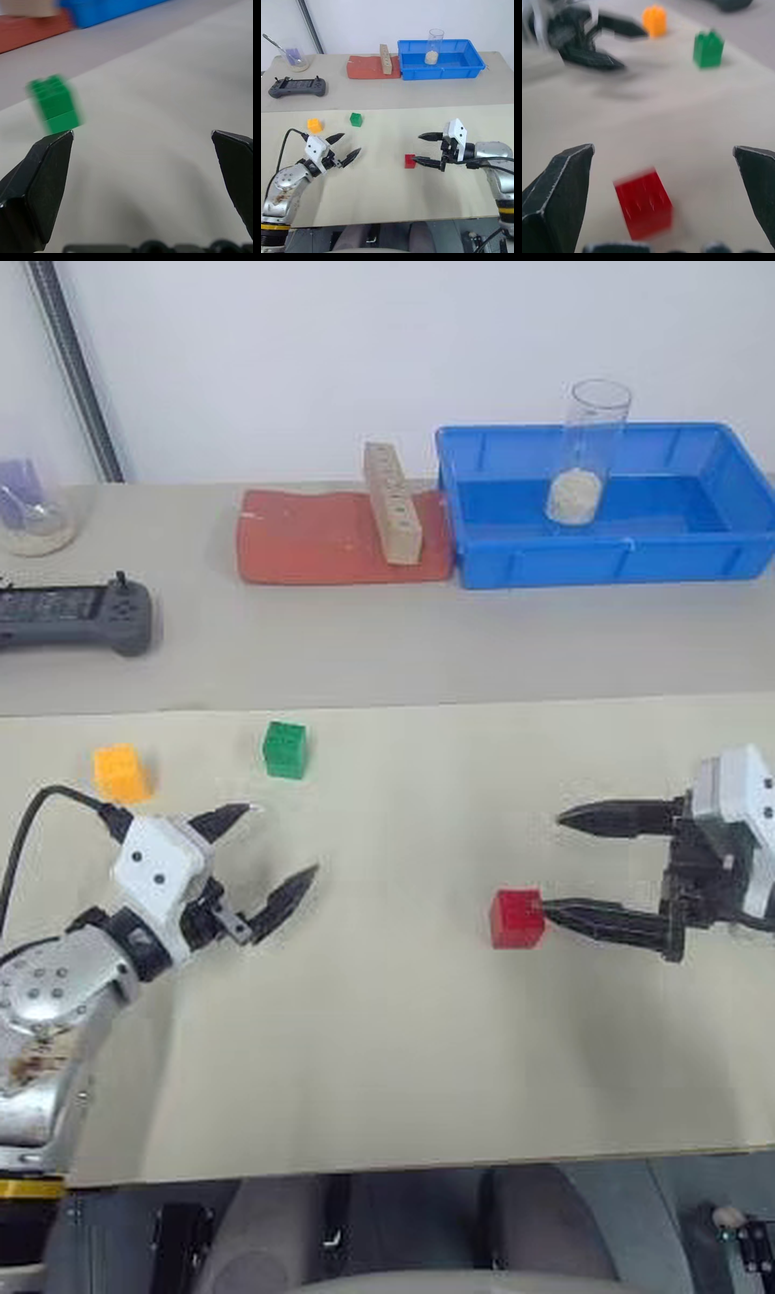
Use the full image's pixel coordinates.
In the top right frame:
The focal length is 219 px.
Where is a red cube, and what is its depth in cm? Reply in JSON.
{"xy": [644, 209], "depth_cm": 13.7}
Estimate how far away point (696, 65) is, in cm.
31.9
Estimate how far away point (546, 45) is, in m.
0.262
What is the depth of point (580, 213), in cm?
7.8
